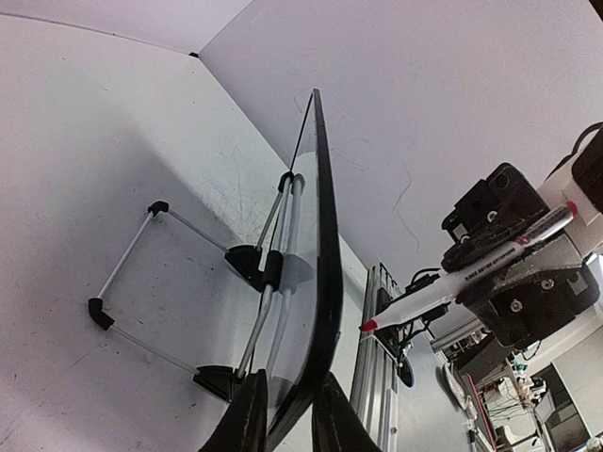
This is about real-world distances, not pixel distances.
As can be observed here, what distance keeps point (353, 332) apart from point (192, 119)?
46.2 centimetres

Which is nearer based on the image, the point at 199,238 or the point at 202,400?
the point at 202,400

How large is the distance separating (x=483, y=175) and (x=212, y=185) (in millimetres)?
625

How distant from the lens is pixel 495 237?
0.376ft

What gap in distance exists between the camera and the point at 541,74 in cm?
57.0

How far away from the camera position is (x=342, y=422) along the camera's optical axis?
2.55 inches

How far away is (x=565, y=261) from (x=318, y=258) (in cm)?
12.6

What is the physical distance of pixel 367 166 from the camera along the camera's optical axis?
0.75 metres

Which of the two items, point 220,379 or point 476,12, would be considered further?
point 476,12

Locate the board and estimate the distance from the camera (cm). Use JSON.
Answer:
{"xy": [325, 235], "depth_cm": 9.3}

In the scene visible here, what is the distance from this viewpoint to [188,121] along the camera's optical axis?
0.51 m

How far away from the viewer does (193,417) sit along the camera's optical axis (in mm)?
212

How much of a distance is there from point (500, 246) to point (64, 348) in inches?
10.19

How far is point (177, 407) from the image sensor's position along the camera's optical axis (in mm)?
208

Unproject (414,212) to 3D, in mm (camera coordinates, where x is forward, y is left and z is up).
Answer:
(750, -296, 19)

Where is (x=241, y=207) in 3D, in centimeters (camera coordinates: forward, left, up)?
(47.7, 7.8, 1.9)

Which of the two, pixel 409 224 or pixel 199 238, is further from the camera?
pixel 409 224

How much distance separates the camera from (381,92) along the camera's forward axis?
2.295 ft
